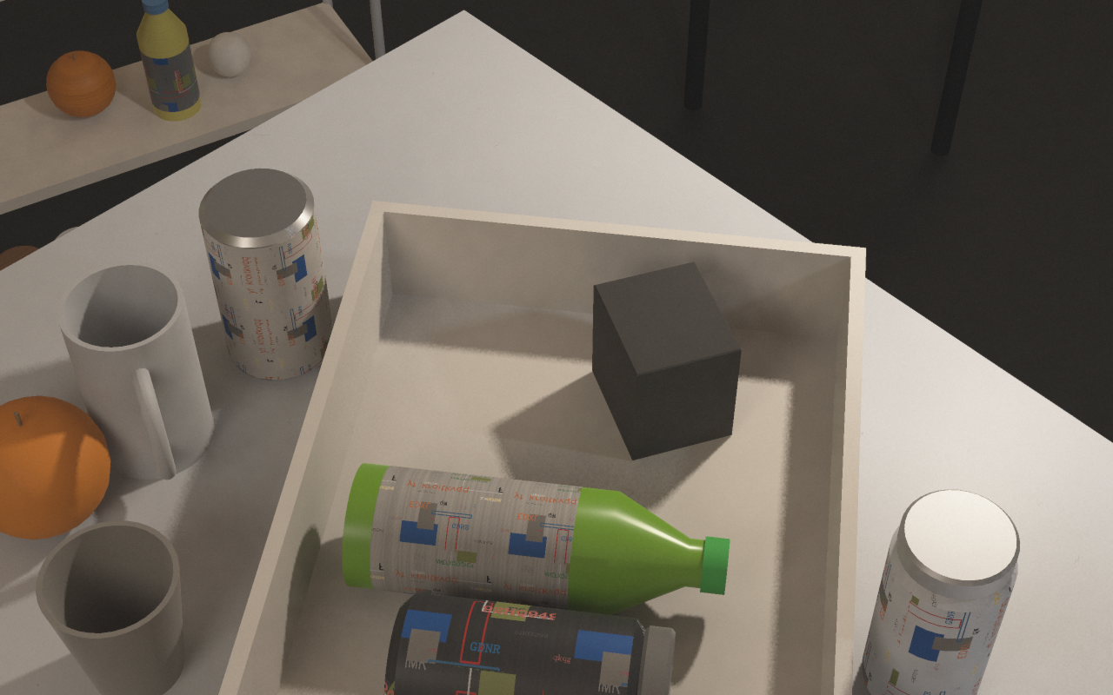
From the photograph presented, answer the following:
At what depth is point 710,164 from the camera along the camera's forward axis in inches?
100.50

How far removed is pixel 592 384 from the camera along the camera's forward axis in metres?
1.046

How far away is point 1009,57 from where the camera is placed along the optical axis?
2.719 meters

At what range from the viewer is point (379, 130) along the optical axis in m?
1.209

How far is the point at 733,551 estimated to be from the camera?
0.963 m

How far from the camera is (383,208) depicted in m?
1.046

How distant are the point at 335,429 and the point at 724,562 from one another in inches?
9.27

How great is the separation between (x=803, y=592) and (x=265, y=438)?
32.9 cm

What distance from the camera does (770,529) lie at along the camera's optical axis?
0.973 metres

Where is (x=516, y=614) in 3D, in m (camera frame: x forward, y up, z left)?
(0.854, -0.133, 0.020)

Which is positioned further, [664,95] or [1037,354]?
[664,95]

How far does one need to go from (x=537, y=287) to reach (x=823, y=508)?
0.229 m

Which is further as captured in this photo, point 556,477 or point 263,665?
point 556,477

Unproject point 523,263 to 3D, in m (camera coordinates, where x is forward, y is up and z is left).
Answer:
(1.061, 0.052, 0.020)

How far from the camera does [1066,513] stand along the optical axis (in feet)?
3.225

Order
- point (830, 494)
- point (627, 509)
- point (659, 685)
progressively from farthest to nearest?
1. point (830, 494)
2. point (627, 509)
3. point (659, 685)

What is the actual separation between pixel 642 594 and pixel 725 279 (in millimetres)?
231
